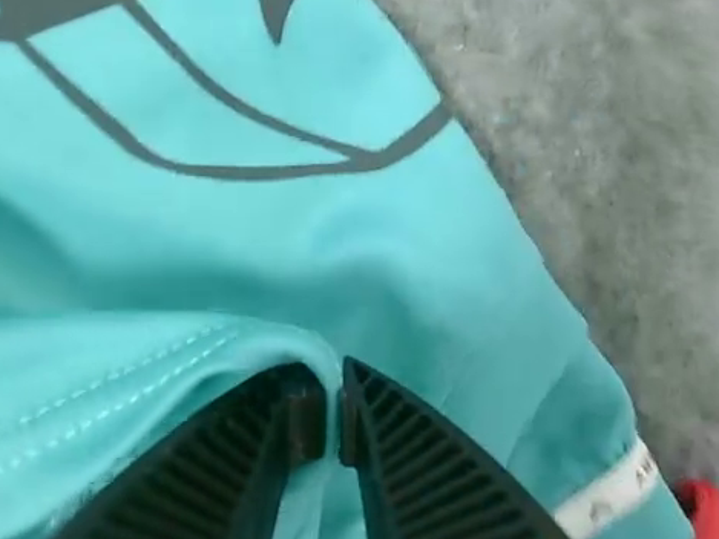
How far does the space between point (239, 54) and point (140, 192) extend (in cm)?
3.4

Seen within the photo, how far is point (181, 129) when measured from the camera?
135mm

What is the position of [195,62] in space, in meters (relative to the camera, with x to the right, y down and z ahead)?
(-0.032, -0.041, 0.137)

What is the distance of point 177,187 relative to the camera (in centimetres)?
13.3

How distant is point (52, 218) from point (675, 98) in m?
0.15

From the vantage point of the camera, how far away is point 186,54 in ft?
0.45

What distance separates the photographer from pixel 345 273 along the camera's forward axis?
137 millimetres

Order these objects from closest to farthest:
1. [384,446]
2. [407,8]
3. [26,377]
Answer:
[384,446] → [26,377] → [407,8]

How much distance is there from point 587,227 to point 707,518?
79mm

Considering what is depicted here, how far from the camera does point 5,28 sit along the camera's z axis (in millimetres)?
129

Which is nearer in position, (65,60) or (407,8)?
(65,60)

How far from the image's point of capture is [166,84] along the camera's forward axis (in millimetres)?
135

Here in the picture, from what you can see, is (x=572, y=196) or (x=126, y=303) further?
(x=572, y=196)

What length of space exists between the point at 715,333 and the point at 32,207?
6.74 inches

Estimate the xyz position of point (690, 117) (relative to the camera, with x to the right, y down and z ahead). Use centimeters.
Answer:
(8.4, -3.9, 17.5)

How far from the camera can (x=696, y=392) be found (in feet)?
0.63

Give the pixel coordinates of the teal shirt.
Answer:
(374,247)

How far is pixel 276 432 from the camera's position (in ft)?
0.36
